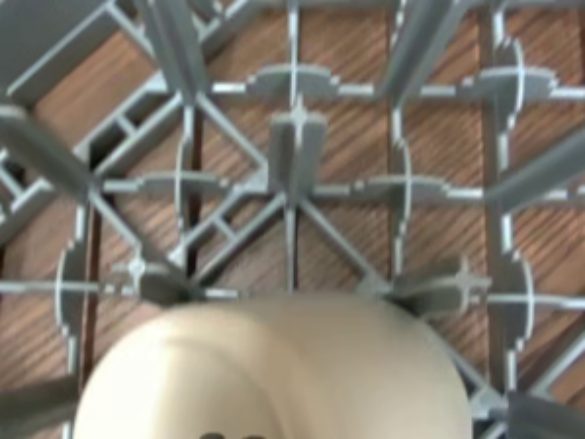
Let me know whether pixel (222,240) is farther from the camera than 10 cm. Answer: yes
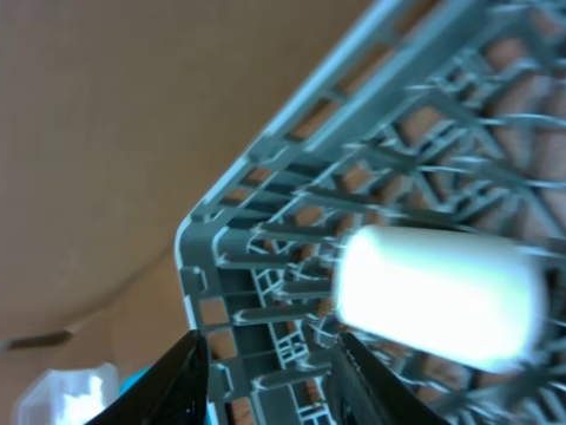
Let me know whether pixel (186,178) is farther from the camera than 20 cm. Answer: yes
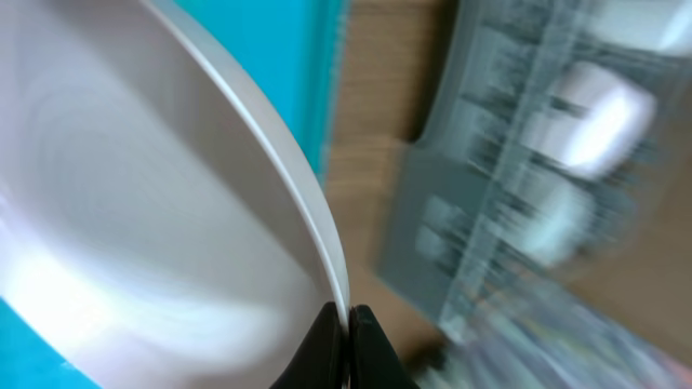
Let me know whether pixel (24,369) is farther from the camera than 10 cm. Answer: yes
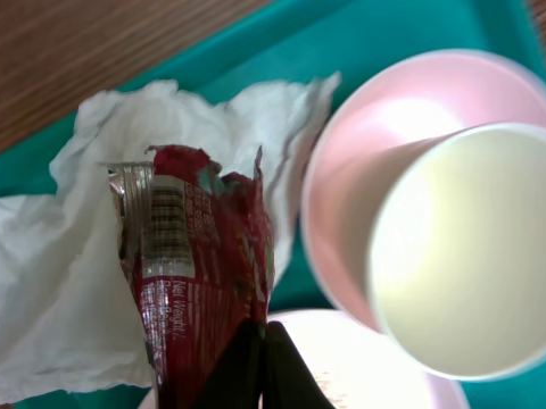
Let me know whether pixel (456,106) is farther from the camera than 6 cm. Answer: yes
